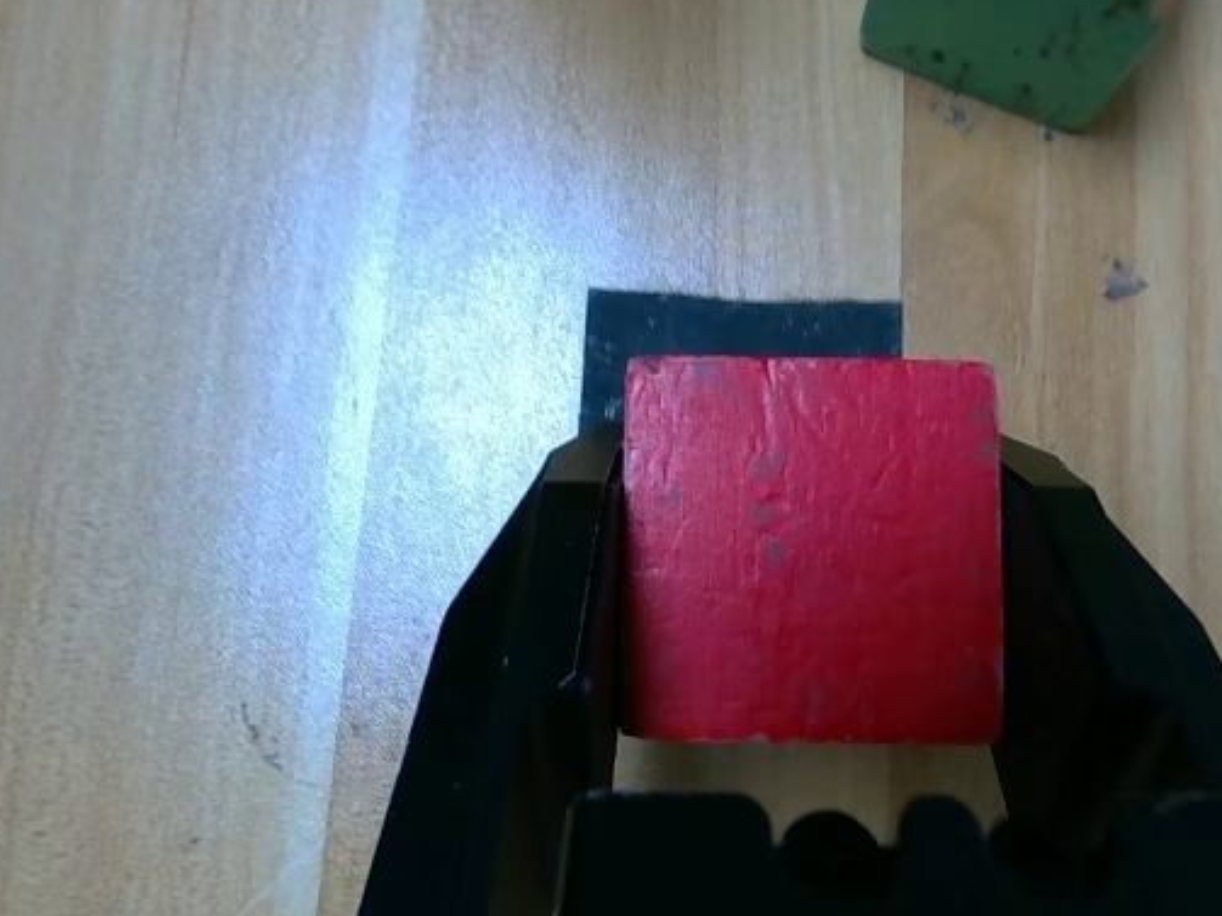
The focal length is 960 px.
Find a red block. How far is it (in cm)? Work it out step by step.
Pixel: (815, 545)
Opposite edges: (795, 355), (795, 742)
Size in the image = 742 - 355 = 387 px
True size ≈ 4.1 cm
Distance from the camera = focal length * true size / size in the image = 960 * 4.1 / 387 = 10.2 cm
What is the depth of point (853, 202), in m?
0.15
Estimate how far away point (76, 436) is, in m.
0.14
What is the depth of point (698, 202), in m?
0.15
